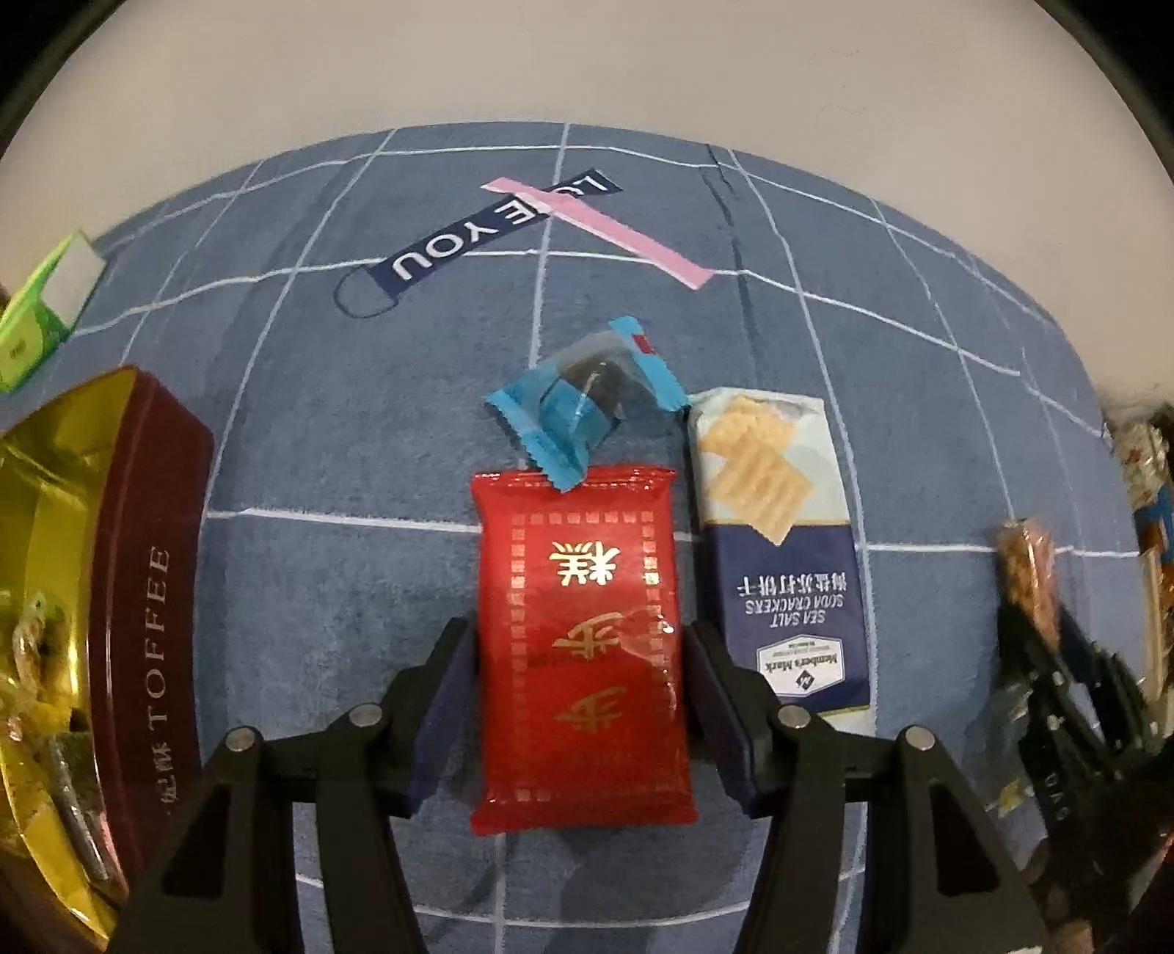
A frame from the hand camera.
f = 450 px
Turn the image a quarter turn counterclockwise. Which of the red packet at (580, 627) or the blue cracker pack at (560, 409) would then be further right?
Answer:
the red packet
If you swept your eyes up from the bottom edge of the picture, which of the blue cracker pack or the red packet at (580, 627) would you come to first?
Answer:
the red packet
